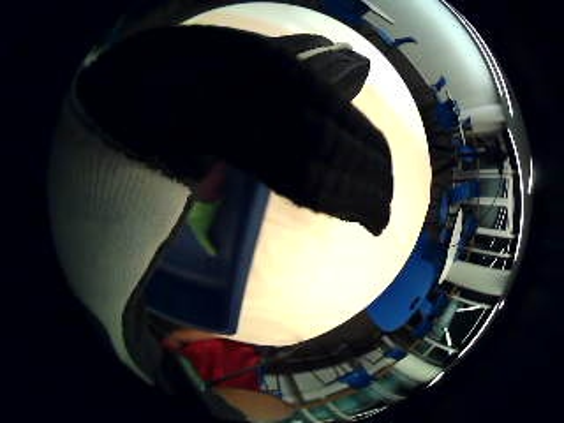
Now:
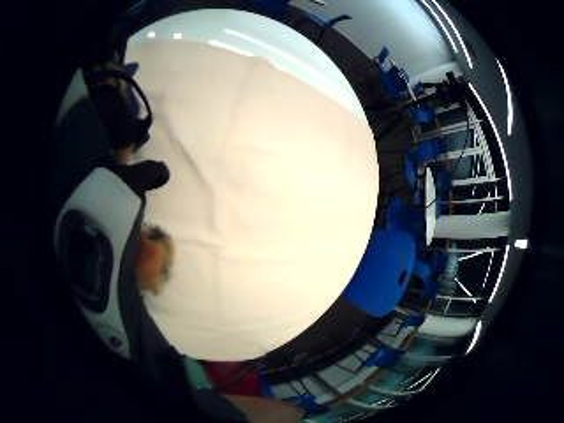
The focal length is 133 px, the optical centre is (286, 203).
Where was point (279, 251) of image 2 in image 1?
[360, 254]
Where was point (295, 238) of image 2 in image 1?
[371, 247]
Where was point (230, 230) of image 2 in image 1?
[340, 231]
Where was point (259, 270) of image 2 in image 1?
[344, 266]
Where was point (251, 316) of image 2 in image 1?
[319, 302]
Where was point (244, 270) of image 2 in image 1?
[335, 263]
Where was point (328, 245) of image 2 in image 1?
[385, 258]
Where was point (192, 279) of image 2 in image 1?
[297, 265]
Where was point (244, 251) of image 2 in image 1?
[342, 249]
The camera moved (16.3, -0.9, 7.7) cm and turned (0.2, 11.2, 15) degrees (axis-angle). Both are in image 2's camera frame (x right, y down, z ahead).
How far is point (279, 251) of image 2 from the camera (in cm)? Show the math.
Match in image 1: (360, 254)
Lens distortion: too large to triangulate
Depth ≈ 24.5 cm
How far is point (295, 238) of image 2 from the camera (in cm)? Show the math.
Match in image 1: (371, 247)
Lens distortion: too large to triangulate
Depth ≈ 26.0 cm
